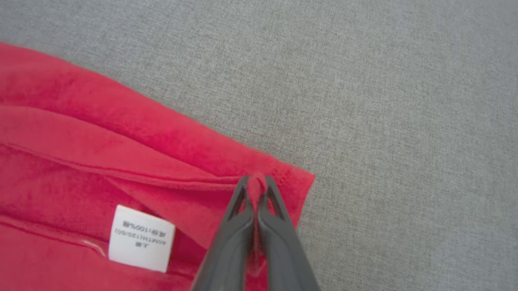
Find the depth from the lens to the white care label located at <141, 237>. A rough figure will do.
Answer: roughly 10 cm
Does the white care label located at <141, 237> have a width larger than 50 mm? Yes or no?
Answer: no
